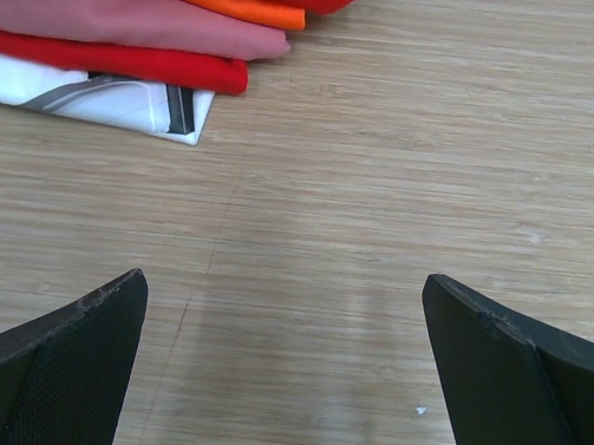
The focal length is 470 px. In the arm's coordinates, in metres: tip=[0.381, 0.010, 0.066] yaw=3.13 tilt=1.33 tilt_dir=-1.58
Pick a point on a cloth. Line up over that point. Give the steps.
Cloth: pixel (89, 5)
Spot straight below the gripper: (290, 326)
Offset right in the picture ≈ -0.087 m
Offset up in the picture ≈ 0.124 m
Picture right, in the arm's axes = (cos(yaw), sin(yaw)) = (cos(3.13), sin(3.13)) = (-1.000, 0.012)
Picture up, in the arm's axes = (-sin(yaw), cos(yaw)) = (-0.012, -1.000)
Move = offset right × picture right + offset up × picture up = -0.087 × (-1.000, 0.012) + 0.124 × (-0.012, -1.000) = (0.086, -0.125) m
Target = tip + move = (0.381, 0.010) + (0.086, -0.125) = (0.467, -0.115) m
Length of the move = √(0.086² + (-0.125)²) = 0.152 m
Already lined up (within 0.02 m)? 0.152 ≥ 0.02, so no
